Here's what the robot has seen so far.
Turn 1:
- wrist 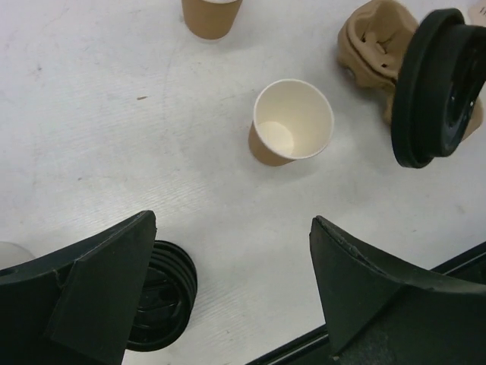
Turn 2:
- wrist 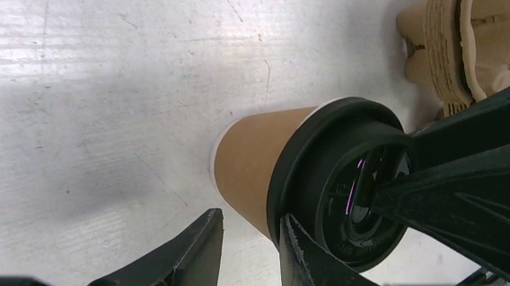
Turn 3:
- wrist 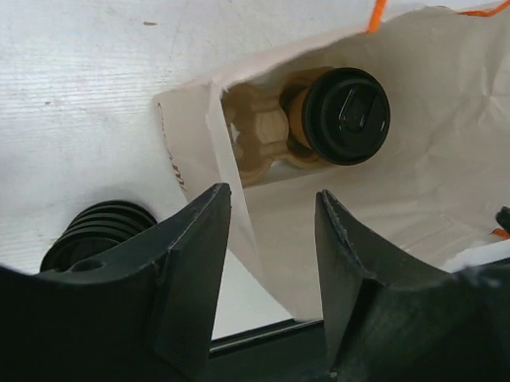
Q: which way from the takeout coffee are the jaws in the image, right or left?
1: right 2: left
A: 2
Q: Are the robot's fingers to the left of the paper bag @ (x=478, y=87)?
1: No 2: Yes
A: 2
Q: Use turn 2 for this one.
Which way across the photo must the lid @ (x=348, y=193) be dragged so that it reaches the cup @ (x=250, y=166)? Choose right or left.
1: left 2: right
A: 1
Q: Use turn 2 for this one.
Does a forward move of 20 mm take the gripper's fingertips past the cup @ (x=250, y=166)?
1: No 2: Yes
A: 1
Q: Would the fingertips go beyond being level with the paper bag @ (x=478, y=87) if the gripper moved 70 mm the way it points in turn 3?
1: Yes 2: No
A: 2
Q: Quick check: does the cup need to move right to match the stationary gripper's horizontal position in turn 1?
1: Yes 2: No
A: 1
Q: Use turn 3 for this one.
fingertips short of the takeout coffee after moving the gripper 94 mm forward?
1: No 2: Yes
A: 2
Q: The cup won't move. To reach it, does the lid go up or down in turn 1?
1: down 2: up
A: 2
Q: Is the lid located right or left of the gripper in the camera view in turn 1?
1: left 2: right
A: 1
